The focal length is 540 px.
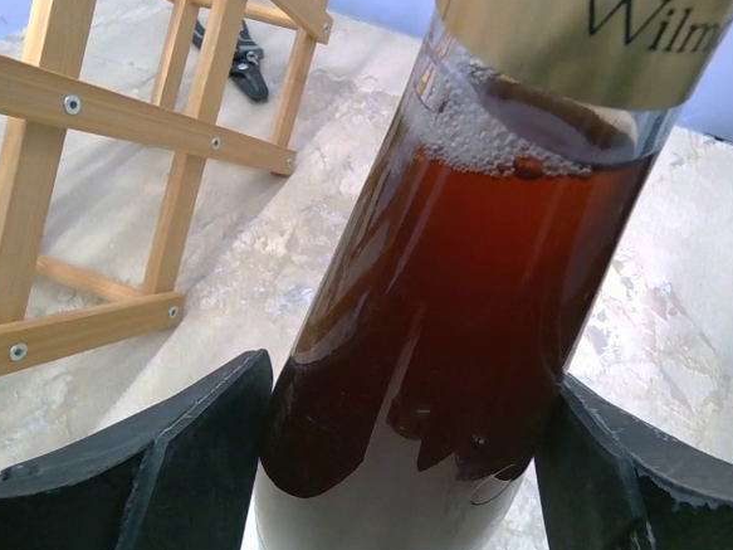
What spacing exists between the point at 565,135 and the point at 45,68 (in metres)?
0.211

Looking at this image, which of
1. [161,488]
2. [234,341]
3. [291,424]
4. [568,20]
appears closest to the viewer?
[568,20]

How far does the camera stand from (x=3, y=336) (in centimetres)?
23.3

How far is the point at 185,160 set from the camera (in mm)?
323

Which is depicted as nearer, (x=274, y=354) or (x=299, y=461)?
(x=299, y=461)

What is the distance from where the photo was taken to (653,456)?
7.6cm

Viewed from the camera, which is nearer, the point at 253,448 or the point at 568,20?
the point at 568,20

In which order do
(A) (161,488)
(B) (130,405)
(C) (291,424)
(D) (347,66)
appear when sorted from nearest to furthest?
(A) (161,488), (C) (291,424), (B) (130,405), (D) (347,66)

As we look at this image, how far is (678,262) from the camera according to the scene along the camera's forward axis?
382 mm

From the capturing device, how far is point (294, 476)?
0.119 meters

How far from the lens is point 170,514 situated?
0.091 meters

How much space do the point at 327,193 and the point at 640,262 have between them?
0.242 m

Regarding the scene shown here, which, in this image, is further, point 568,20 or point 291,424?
point 291,424

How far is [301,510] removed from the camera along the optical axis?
0.400 ft

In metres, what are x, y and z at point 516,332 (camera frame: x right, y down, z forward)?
(0.026, 0.010, 0.091)

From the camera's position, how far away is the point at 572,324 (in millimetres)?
96

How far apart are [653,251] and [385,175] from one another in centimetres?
36.8

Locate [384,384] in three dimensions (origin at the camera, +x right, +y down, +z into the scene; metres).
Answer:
(0.003, 0.020, 0.098)

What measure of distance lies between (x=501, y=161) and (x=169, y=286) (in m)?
0.300

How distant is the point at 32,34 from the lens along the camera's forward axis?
0.724ft

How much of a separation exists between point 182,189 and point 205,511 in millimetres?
254

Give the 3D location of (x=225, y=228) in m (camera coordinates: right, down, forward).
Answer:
(-0.100, -0.033, 0.403)
